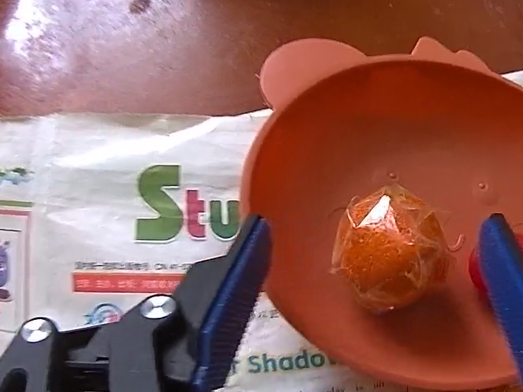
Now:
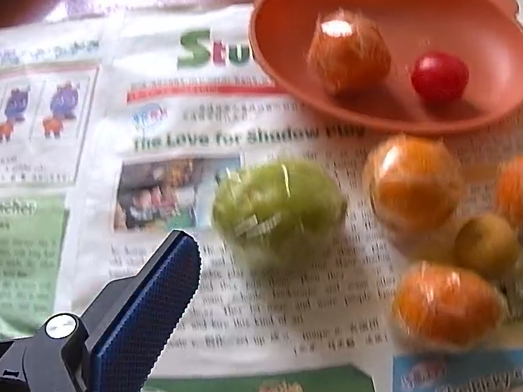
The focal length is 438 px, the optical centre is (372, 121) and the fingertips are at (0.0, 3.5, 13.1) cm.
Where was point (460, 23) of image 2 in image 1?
out of view
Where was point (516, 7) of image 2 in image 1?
out of view
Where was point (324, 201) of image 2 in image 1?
out of view
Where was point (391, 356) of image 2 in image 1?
out of view
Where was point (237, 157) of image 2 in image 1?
out of view
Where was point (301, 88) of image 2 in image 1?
[322, 304]
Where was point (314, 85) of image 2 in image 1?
[339, 291]
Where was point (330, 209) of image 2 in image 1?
out of view
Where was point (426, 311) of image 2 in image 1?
out of view
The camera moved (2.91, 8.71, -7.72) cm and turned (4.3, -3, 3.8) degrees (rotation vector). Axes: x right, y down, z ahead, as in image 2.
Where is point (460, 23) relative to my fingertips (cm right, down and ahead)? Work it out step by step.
Same point in image 1: out of view, so can't triangulate
Depth by eye ≈ 26.7 cm
Right of the camera ≈ 5.5 cm
Down from the camera ≈ -6.1 cm
From the fingertips = (right, down, depth) - fingertips = (5.5, -6.1, 26.7) - (0.0, 3.5, 13.1) = (5.5, -9.6, 13.6) cm
Between the fingers? no
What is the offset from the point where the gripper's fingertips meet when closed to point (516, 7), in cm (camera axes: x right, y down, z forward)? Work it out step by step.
Same point in image 1: out of view, so can't triangulate
Depth by eye ≈ 26.3 cm
Right of the camera ≈ 9.2 cm
Down from the camera ≈ -7.3 cm
From the fingertips = (right, down, depth) - fingertips = (9.2, -7.3, 26.3) - (0.0, 3.5, 13.1) = (9.2, -10.8, 13.2) cm
Between the fingers? no
